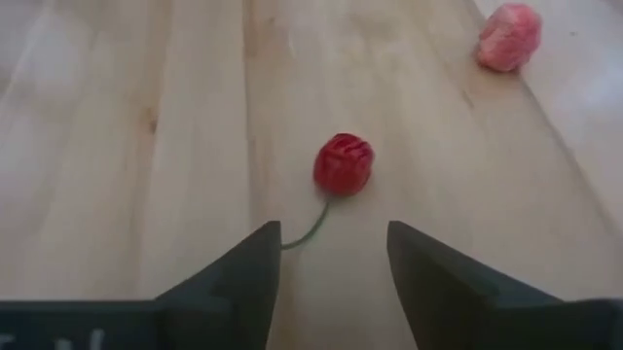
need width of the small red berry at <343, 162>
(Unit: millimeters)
Just about 23 millimeters.
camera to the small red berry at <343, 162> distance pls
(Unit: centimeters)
Its depth is about 12.3 centimeters.
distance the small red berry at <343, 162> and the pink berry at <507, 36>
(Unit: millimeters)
Approximately 102 millimeters.
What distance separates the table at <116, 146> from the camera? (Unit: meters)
Depth: 0.154 meters.
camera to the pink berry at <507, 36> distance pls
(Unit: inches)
Roughly 5.8 inches.
